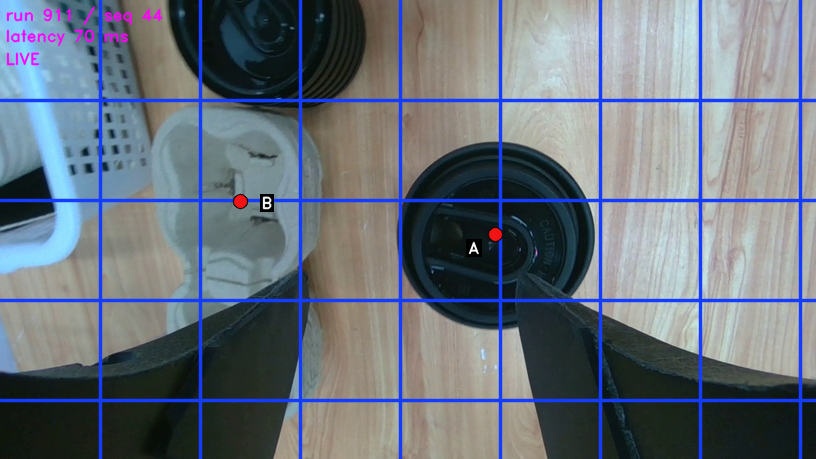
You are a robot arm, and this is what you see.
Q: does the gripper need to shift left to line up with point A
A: no
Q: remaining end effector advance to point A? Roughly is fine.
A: Point A: 0.03m.
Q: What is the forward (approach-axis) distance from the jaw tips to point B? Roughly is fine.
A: 0.13m or so.
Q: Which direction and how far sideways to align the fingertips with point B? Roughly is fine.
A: From here, 0.13m left.
